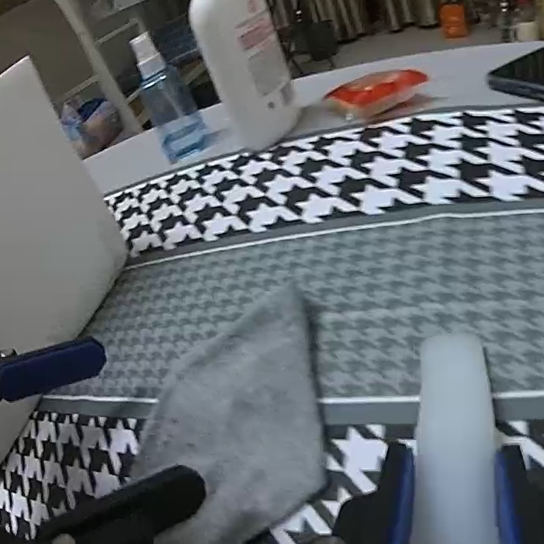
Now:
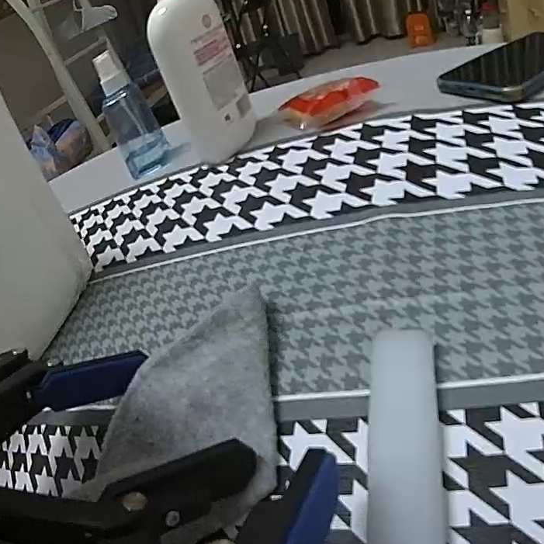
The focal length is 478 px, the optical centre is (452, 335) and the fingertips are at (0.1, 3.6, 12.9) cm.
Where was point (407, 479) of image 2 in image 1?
[468, 491]
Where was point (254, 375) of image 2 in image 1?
[296, 376]
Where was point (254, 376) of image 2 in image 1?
[296, 377]
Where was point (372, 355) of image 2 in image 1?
[426, 360]
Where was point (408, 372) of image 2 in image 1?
[465, 379]
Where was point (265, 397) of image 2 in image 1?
[309, 399]
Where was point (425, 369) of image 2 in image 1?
[482, 377]
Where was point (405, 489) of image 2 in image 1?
[465, 500]
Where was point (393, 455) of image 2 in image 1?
[447, 463]
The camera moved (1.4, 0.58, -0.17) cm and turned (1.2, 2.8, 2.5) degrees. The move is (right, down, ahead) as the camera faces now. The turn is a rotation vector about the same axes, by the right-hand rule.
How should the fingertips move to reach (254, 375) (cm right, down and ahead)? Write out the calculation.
In image 1: (296, 376)
Lens distortion: too large to triangulate
Depth by eye ≈ 16.9 cm
Right of the camera ≈ -7.5 cm
Down from the camera ≈ 1.5 cm
From the fingertips = (right, down, depth) - fingertips = (-7.5, 1.5, 16.9) - (0.1, 3.6, 12.9) = (-7.6, -2.1, 4.0) cm
Between the fingers? no
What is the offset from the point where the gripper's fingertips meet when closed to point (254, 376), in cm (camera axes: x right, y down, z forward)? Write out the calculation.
In image 1: (296, 377)
Lens distortion: too large to triangulate
Depth by eye ≈ 16.9 cm
Right of the camera ≈ -7.5 cm
Down from the camera ≈ 1.6 cm
From the fingertips = (right, down, depth) - fingertips = (-7.5, 1.6, 16.9) - (0.1, 3.6, 12.9) = (-7.6, -2.0, 4.0) cm
Between the fingers? no
